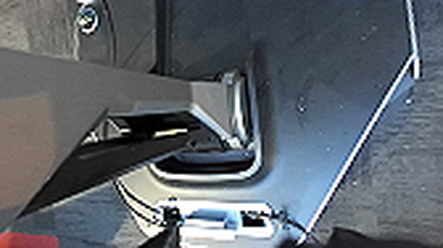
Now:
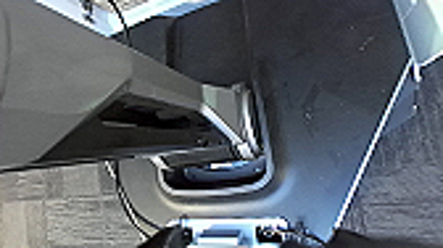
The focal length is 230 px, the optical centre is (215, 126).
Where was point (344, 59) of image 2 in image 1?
[344, 49]
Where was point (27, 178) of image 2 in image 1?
hidden
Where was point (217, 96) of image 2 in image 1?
[207, 93]
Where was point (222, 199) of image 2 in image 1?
[211, 184]
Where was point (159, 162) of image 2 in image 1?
hidden
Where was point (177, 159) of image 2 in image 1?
hidden
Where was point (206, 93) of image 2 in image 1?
[196, 92]
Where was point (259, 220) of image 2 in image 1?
[245, 205]
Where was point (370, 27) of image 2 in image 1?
[376, 15]
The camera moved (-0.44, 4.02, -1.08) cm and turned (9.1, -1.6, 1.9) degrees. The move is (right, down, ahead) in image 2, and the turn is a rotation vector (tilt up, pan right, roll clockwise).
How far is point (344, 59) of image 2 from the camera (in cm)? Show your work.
Match in image 1: (344, 49)
Lens distortion: small
Without the rotation = (344, 49) rotated by (-9.1, 1.6, -1.9) degrees = (345, 83)
Disparity in y = 83 - 59 = 24 px
Pixels from centre = 83 - 126 = -43 px
Depth = (focal length · move down - pixels from centre · move ahead) / disparity = (230 · 4.02 - (-43) · (-1.08)) / 24 = (924.6 - 46.44) / 24 = 878.16 / 24 = 36.6 cm
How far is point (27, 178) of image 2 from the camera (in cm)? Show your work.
Match in image 1: hidden, so can't triangulate
Estimated depth ≈ 113.3 cm
